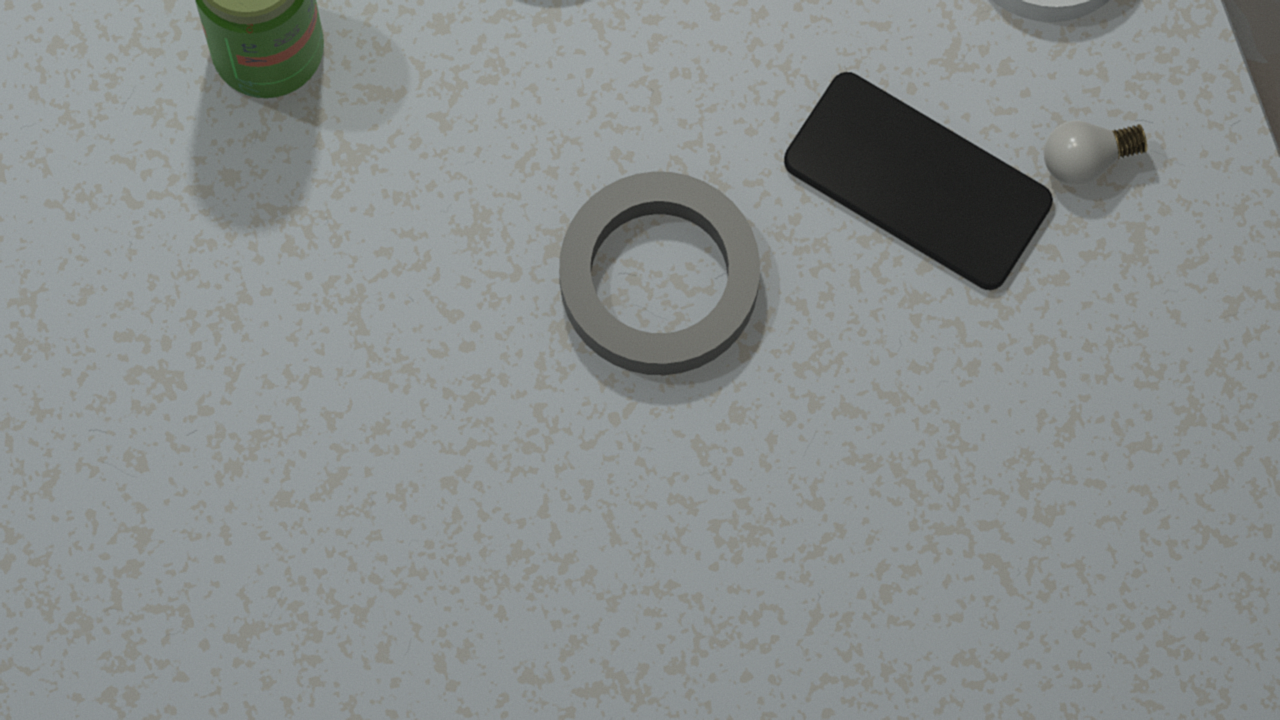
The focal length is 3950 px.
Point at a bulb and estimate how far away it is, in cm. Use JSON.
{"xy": [1089, 150], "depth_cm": 217.3}
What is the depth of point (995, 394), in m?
2.171
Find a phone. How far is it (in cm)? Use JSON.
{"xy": [918, 180], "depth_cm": 219.6}
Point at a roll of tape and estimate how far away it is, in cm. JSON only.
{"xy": [659, 201], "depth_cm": 217.6}
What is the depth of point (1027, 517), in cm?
215.2
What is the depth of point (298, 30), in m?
2.138
